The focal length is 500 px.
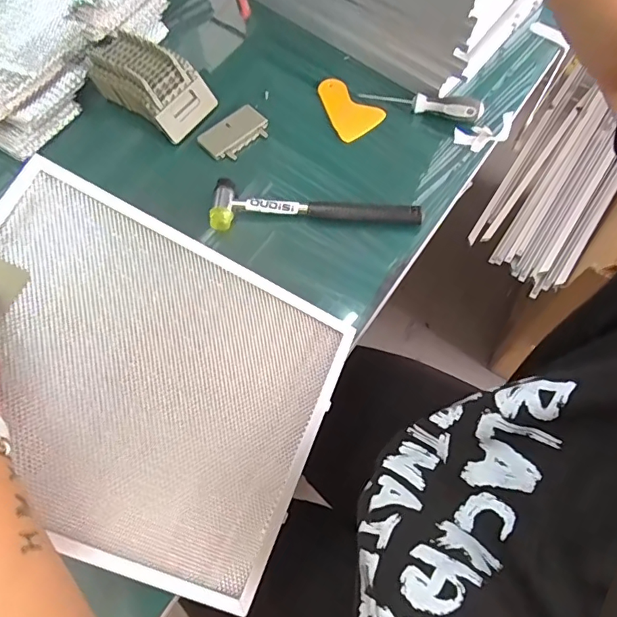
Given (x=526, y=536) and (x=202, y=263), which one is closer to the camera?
(x=526, y=536)

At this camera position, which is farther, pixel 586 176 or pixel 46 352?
pixel 586 176

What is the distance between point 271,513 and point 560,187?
1.779 ft

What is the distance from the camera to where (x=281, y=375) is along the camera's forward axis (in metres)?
0.486

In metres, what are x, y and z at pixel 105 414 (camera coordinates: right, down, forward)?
(-0.172, 0.089, 0.421)

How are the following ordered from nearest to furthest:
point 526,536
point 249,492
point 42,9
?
point 526,536 < point 249,492 < point 42,9

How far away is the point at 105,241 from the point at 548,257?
0.599m

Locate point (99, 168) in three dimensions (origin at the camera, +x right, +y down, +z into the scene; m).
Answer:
(-0.305, -0.205, 0.725)

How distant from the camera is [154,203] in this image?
0.757 m

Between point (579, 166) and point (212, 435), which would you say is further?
point (579, 166)

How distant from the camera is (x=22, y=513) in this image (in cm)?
30.0

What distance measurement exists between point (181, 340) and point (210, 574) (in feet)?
0.670

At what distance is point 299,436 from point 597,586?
0.291 metres

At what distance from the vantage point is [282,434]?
1.563ft

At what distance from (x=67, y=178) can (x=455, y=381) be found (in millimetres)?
532

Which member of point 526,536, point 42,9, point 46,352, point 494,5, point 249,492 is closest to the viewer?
point 526,536

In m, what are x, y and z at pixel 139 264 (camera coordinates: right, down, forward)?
(-0.153, -0.040, 0.452)

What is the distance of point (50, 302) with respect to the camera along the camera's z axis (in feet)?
1.367

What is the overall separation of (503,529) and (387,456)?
0.291ft

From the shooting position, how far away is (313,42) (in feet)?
2.394

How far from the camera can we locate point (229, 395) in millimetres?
469

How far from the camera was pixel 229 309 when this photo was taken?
1.566ft

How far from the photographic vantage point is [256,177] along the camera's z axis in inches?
39.69
